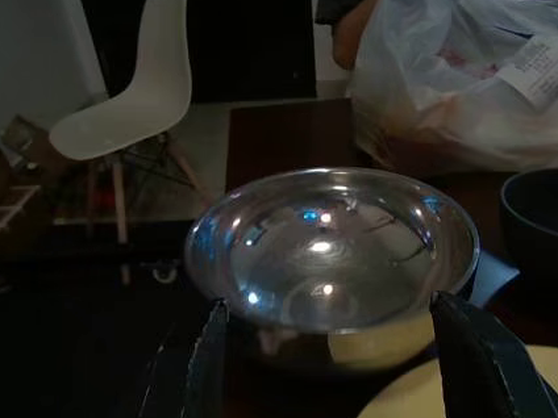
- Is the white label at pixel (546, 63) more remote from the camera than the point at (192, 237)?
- Yes
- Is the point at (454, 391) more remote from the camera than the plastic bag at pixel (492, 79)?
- No
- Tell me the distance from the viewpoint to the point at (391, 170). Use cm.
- 50.2 centimetres
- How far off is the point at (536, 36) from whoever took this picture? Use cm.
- 48.8 centimetres
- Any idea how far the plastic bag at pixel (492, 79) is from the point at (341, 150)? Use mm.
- 163 millimetres
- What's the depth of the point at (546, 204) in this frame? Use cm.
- 37.2 centimetres
